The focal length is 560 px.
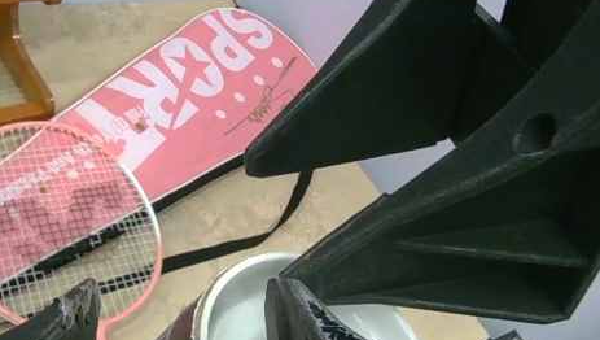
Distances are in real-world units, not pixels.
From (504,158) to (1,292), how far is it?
46.8 cm

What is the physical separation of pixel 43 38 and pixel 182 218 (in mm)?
310

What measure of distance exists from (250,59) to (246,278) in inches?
29.50

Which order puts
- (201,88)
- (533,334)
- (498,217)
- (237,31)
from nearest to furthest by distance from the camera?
(498,217), (201,88), (533,334), (237,31)

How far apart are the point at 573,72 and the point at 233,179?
0.631m

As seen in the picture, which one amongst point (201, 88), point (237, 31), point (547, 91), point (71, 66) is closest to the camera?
point (547, 91)

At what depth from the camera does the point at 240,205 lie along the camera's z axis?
715 millimetres

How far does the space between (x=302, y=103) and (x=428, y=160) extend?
2.324ft

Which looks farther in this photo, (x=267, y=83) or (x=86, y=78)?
(x=267, y=83)

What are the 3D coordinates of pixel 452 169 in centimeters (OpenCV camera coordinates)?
(3.6, 0.0, 13.8)

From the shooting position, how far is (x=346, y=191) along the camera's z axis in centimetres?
84.8

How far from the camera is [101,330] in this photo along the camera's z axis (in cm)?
50.1

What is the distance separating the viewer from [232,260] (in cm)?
65.5

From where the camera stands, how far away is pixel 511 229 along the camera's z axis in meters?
0.155

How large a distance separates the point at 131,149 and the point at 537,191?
0.545m

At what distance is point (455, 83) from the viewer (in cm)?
20.1

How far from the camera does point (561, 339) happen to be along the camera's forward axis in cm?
81.0

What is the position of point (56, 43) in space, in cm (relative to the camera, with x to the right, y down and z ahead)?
(-32.4, -16.9, 71.2)

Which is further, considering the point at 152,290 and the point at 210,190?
the point at 210,190

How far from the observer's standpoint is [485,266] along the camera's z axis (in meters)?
0.167

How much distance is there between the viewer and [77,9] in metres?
0.772

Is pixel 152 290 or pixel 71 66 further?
pixel 71 66

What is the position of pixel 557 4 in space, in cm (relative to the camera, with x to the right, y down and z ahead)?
(6.8, -4.4, 16.0)
